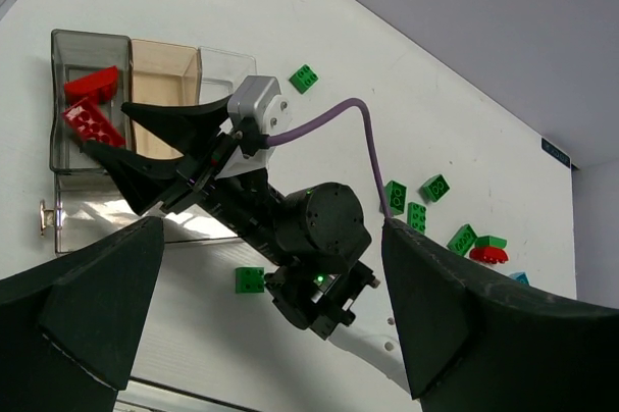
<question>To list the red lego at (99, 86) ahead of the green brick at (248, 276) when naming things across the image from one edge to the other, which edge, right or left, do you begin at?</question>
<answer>Left.</answer>
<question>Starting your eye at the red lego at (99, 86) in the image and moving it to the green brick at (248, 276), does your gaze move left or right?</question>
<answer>Right.</answer>
